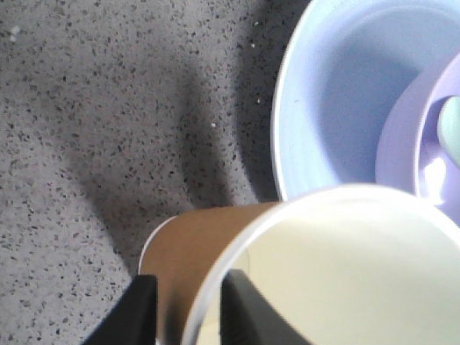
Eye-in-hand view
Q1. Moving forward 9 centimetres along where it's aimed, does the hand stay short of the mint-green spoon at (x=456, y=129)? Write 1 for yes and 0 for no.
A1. 1

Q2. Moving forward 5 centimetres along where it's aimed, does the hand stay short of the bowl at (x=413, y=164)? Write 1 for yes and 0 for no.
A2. 1

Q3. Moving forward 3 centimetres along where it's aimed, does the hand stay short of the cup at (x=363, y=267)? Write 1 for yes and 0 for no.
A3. 0

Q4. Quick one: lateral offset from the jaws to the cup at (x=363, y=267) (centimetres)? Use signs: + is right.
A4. +5.4

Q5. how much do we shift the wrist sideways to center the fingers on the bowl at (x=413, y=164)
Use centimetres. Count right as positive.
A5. +9.9

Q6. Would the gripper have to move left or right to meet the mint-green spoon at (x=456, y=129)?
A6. right

